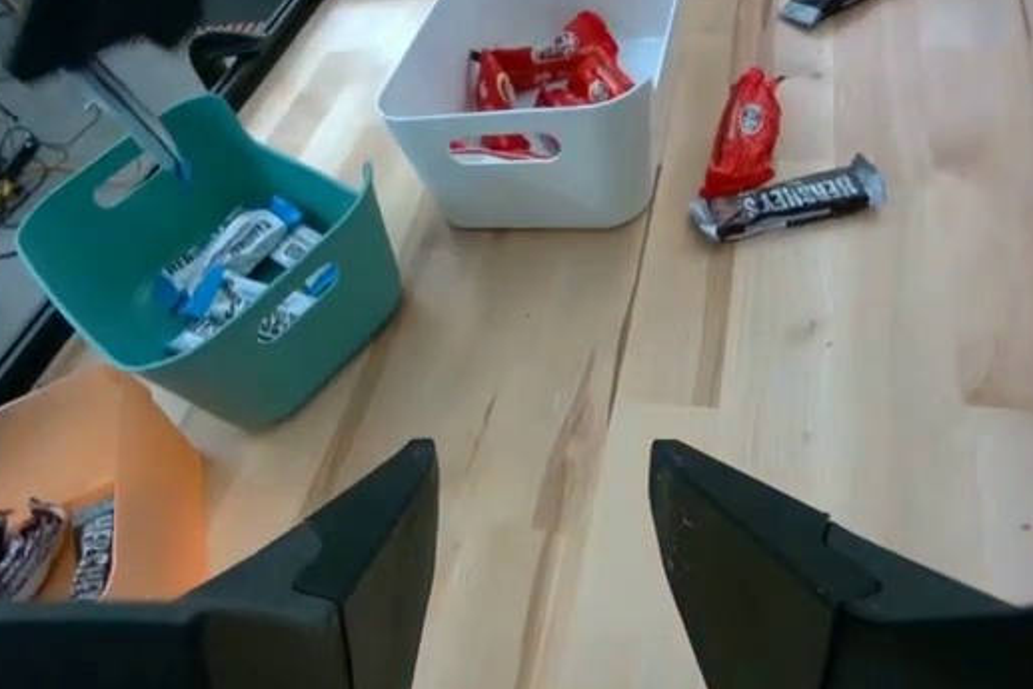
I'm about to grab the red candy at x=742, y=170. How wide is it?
3.0 cm.

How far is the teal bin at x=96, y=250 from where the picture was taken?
39.2 cm.

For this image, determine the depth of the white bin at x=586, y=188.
32.0 cm.

